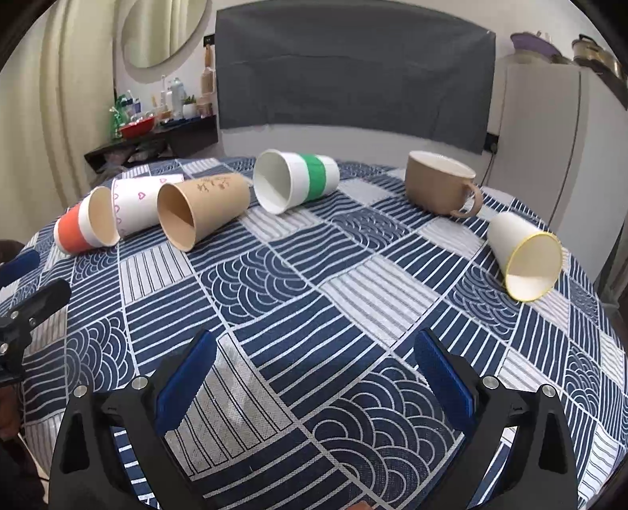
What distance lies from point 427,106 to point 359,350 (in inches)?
38.72

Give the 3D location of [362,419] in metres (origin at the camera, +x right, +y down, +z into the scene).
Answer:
(0.027, 0.089, 0.110)

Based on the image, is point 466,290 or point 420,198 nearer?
point 466,290

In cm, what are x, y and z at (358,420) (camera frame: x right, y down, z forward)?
(2.4, 8.9, 11.0)

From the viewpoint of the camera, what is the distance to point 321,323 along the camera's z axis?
0.534ft

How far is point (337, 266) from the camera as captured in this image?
0.692 ft

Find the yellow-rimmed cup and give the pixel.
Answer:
(525, 253)

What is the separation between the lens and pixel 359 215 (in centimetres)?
28.7

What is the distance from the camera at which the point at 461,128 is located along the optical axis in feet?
2.548

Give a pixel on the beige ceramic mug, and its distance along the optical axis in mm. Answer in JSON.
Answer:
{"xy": [439, 182], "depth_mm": 266}

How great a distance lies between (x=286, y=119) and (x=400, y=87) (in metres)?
0.476

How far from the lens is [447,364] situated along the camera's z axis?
0.257 ft

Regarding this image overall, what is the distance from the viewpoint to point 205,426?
0.099 meters

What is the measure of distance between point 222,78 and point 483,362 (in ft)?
3.920

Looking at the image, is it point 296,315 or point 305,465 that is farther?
point 296,315

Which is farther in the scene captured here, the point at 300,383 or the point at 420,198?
the point at 420,198

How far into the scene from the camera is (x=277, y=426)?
0.344 feet

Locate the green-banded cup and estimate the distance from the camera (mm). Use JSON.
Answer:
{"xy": [296, 184], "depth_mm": 249}

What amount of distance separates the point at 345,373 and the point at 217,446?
8.6cm

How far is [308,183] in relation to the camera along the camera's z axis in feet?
0.865
